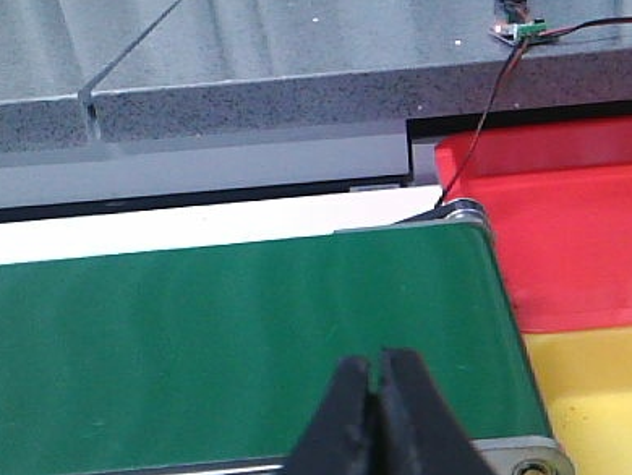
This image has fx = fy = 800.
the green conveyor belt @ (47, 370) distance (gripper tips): 24.6 centimeters
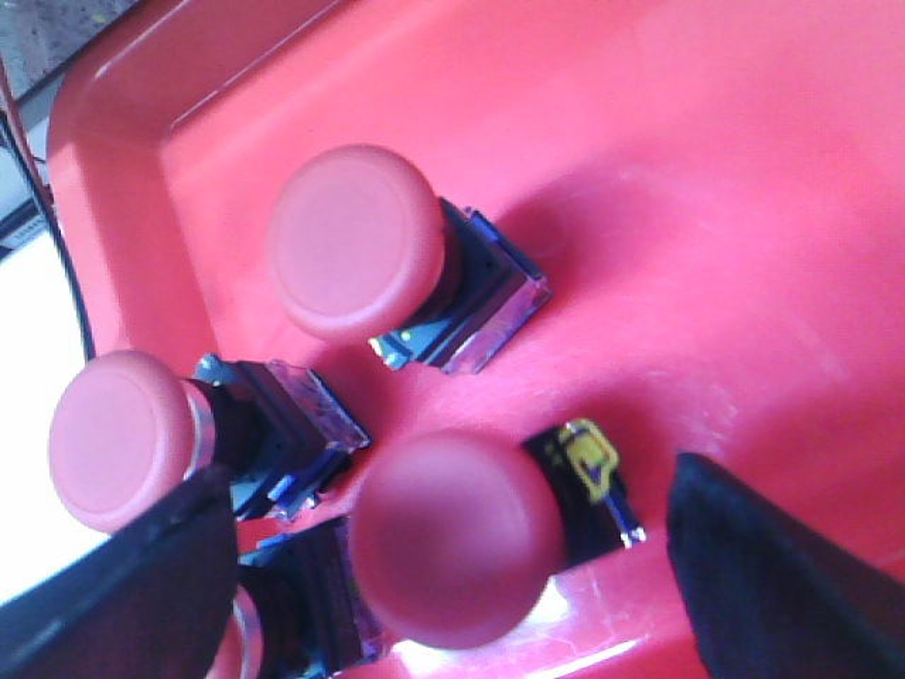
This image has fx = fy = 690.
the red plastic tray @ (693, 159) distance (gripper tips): 12.1 centimeters
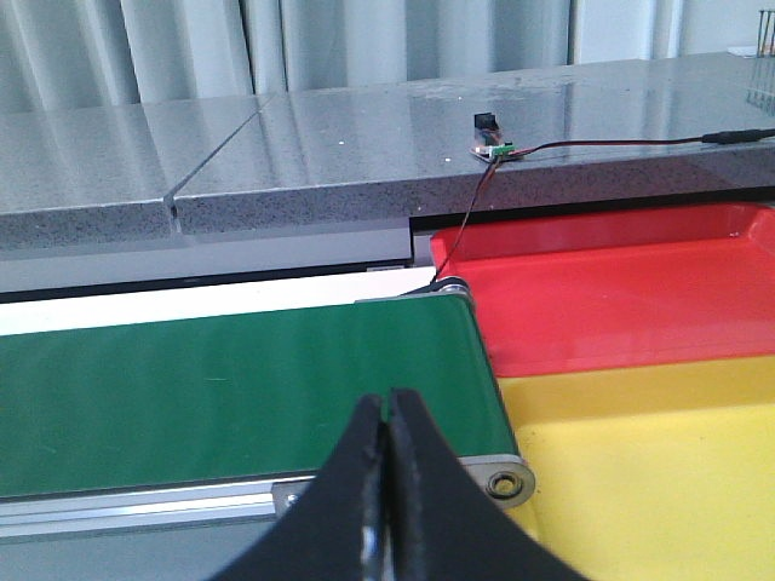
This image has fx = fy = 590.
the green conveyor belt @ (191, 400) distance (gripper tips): 23.3 centimeters
